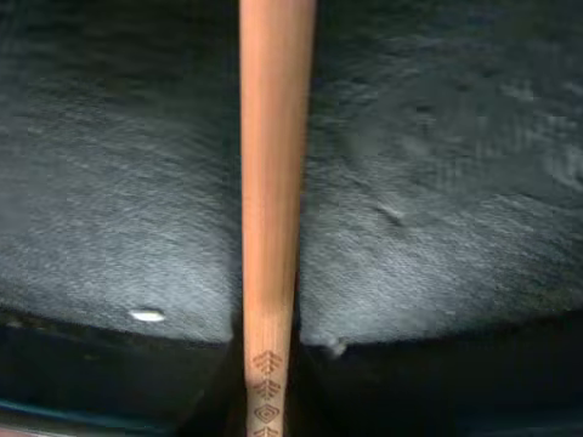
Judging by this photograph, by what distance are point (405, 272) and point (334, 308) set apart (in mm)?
19

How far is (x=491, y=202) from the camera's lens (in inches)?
3.04

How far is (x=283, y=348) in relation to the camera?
3.40 inches

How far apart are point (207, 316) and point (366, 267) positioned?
0.040 m

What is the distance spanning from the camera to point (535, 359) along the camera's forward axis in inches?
3.96

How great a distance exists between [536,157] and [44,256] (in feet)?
0.328

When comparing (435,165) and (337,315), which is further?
(337,315)

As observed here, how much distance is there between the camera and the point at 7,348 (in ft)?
0.316

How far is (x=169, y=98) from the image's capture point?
63 mm

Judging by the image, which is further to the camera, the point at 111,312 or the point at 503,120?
the point at 111,312

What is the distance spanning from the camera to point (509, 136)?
6.9 cm

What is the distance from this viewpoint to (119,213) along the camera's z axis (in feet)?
0.251

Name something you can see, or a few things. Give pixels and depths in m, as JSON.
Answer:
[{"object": "wooden chopstick", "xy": [273, 181], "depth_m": 0.069}]

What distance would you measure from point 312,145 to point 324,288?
3.6 cm

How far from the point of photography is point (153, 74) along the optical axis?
6.1 cm

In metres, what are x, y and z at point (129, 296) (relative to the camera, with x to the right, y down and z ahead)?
(-0.039, 0.019, 0.091)

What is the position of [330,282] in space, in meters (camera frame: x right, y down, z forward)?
(0.009, 0.014, 0.089)
